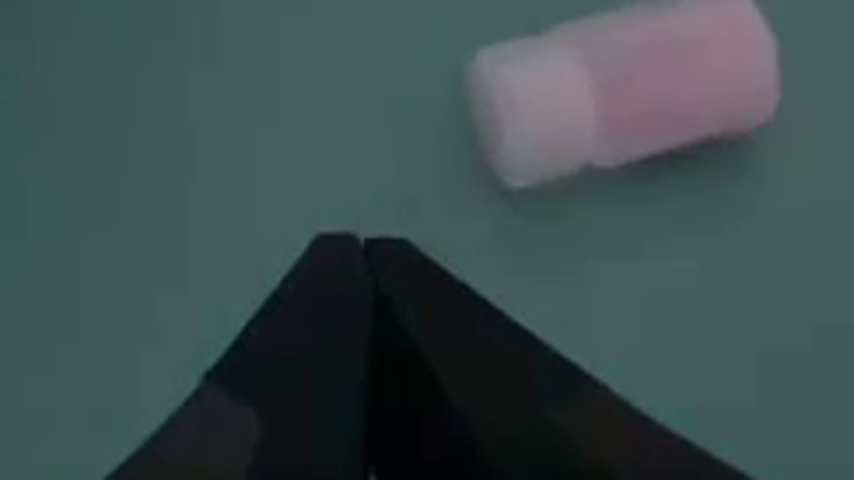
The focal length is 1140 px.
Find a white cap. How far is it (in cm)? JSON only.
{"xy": [537, 113], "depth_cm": 24.0}
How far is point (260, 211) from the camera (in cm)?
26.2
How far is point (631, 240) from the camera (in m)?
0.249
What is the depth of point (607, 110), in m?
0.241
